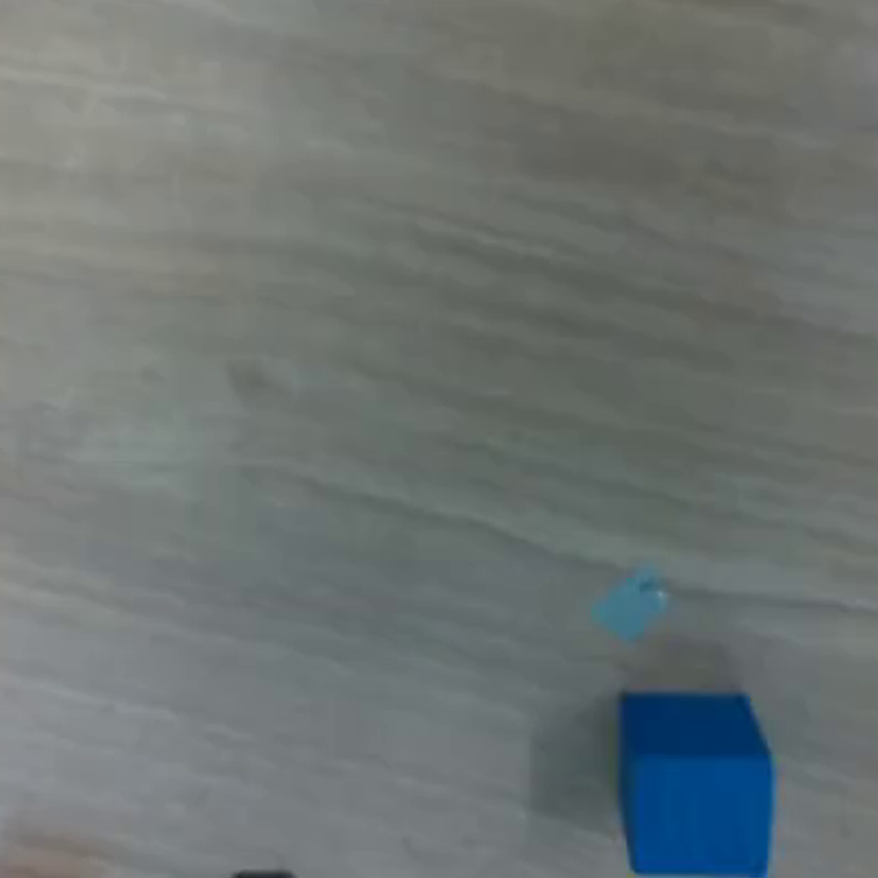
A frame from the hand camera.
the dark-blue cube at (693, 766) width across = 28 millimeters.
